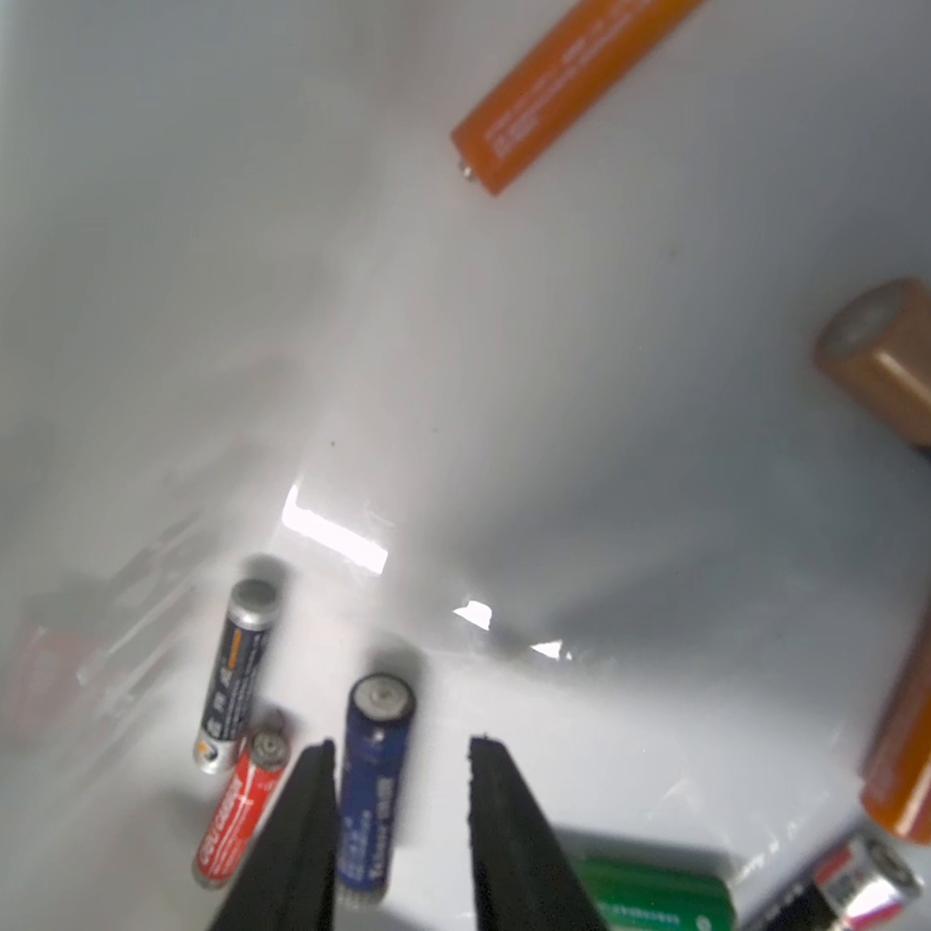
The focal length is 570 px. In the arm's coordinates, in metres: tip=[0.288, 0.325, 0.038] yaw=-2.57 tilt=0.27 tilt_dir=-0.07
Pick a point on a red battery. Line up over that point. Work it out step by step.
Red battery: at (213, 854)
Where the gripper would land: (411, 673)
Offset right in the image ≈ -0.016 m
Offset up in the image ≈ 0.013 m (as if seen from straight overhead; perspective puts the point's pixel below the landing spot)
Image right, in the arm's axes = (cos(yaw), sin(yaw)) = (cos(-2.57), sin(-2.57)) = (-0.841, -0.541)
Image up, in the arm's axes = (-sin(yaw), cos(yaw)) = (0.541, -0.841)
Move = offset right * image right + offset up * image up = -0.016 * (-0.841, -0.541) + 0.013 * (0.541, -0.841) = (0.020, -0.002) m
Target = tip + move = (0.288, 0.325) + (0.020, -0.002) = (0.308, 0.323) m
Distance to move = sqrt(0.020^2 + (-0.002)^2) = 0.02010 m
Already lined up (within 0.02 m)? 0.02010 >= 0.02, so no
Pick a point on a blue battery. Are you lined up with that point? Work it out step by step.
Blue battery: at (383, 699)
Where the gripper would land: (411, 673)
Offset right in the image ≈ -0.006 m
Offset up in the image ≈ -0.003 m
Image right, in the arm's axes = (cos(yaw), sin(yaw)) = (cos(-2.57), sin(-2.57)) = (-0.841, -0.541)
Image up, in the arm's axes = (-sin(yaw), cos(yaw)) = (0.541, -0.841)
Move = offset right * image right + offset up * image up = -0.006 * (-0.841, -0.541) + (-0.003) * (0.541, -0.841) = (0.003, 0.006) m
Target = tip + move = (0.288, 0.325) + (0.003, 0.006) = (0.291, 0.331) m
Distance to move = sqrt(0.003^2 + 0.006^2) = 0.007 m
Lined up (within 0.02 m)? 0.007 < 0.02, so yes
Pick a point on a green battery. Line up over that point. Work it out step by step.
Green battery: at (644, 897)
Where the gripper would land: (411, 673)
Offset right in the image ≈ 0.048 m
Offset up in the image ≈ -0.039 m
Image right, in the arm's axes = (cos(yaw), sin(yaw)) = (cos(-2.57), sin(-2.57)) = (-0.841, -0.541)
Image up, in the arm's axes = (-sin(yaw), cos(yaw)) = (0.541, -0.841)
Move = offset right * image right + offset up * image up = 0.048 * (-0.841, -0.541) + (-0.039) * (0.541, -0.841) = (-0.061, 0.007) m
Target = tip + move = (0.288, 0.325) + (-0.061, 0.007) = (0.227, 0.332) m
Distance to move = sqrt((-0.061)^2 + 0.007^2) = 0.061 m
Already lined up (within 0.02 m)? 0.061 >= 0.02, so no
